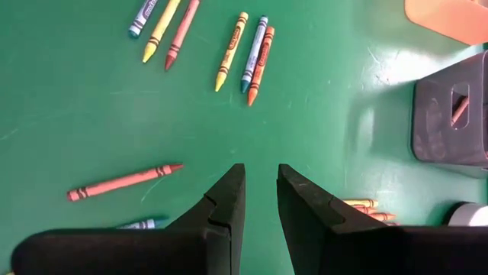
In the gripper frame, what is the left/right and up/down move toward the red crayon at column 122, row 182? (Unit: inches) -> 4.3 in to the left, 2.0 in down
